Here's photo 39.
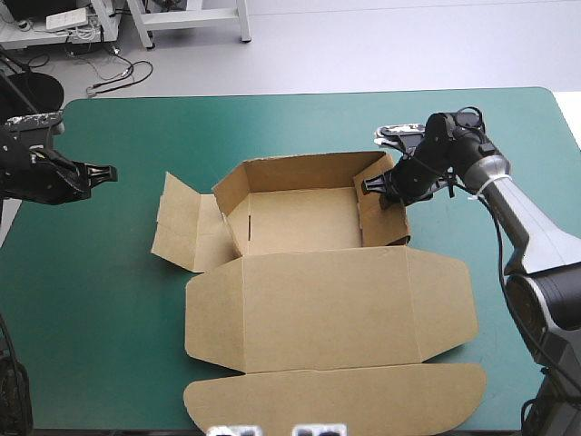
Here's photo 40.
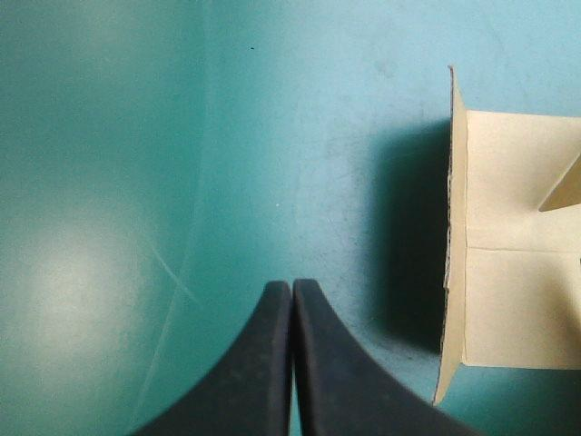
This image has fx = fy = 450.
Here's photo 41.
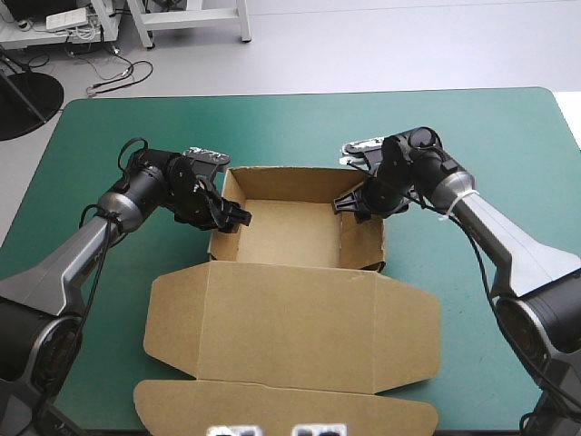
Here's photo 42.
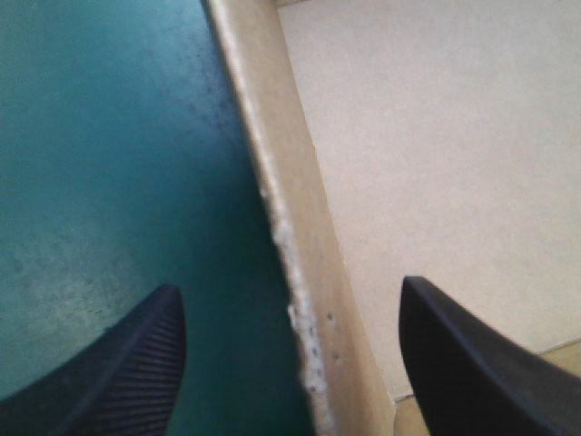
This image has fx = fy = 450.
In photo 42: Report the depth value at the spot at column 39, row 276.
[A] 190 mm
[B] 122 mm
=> A
